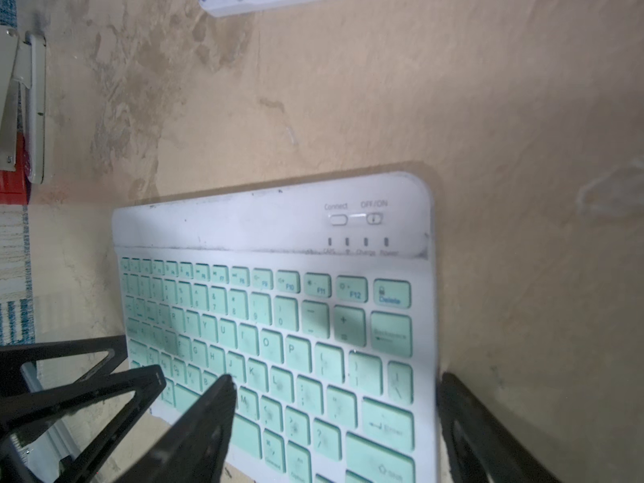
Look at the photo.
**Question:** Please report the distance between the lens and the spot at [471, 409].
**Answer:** That's 2.9 inches.

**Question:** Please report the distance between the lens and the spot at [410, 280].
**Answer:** That's 3.8 inches.

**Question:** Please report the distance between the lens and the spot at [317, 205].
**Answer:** That's 4.6 inches.

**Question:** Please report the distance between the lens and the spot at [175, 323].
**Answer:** That's 7.5 inches.

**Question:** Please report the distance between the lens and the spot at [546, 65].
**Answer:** That's 2.9 inches.

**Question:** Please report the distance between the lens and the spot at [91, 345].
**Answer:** That's 8.9 inches.

